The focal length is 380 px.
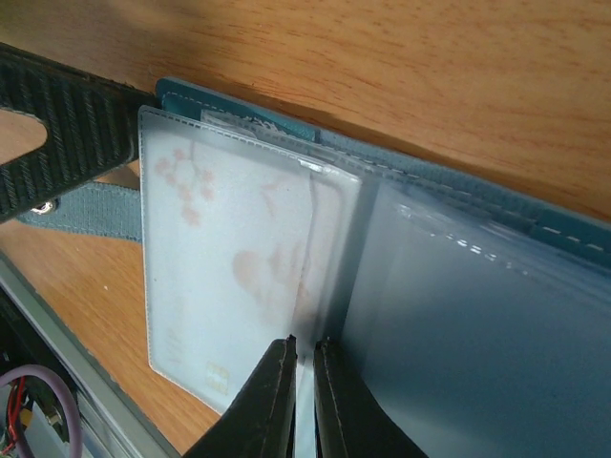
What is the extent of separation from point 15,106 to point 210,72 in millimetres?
44

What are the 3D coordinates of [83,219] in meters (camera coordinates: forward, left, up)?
(0.121, 0.071, 0.002)

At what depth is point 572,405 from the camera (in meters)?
0.061

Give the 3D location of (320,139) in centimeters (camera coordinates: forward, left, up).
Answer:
(7.9, -0.4, 1.8)

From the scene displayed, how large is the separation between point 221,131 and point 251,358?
0.063 metres

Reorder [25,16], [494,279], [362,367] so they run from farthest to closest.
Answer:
[25,16], [362,367], [494,279]

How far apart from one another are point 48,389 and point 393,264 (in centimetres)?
30.5

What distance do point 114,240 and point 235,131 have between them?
0.104m

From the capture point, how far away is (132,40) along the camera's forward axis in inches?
4.50

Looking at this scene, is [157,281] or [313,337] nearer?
[313,337]

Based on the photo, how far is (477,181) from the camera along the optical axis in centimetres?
6.4

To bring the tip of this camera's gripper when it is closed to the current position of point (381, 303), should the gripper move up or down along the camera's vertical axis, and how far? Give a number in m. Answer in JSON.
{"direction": "up", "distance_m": 0.018}

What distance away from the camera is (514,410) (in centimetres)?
6.7

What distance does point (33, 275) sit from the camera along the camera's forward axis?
0.829 feet

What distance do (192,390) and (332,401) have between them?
83mm

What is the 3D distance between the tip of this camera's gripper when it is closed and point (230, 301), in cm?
2.5

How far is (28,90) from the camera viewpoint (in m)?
0.071

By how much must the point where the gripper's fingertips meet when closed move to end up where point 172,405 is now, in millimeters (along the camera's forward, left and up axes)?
(77, 61, -49)

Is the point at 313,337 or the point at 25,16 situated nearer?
the point at 313,337

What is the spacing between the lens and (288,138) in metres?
0.081

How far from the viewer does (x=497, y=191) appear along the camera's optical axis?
0.206 ft

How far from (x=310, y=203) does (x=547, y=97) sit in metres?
0.045

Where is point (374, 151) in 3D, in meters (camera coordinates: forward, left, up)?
(0.073, -0.014, 0.015)

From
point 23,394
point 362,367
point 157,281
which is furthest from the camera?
point 23,394

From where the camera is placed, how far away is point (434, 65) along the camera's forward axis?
64mm

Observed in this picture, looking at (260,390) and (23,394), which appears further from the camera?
(23,394)

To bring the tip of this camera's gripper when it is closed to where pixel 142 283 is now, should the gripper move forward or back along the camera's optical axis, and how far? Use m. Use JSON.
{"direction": "forward", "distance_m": 0.060}
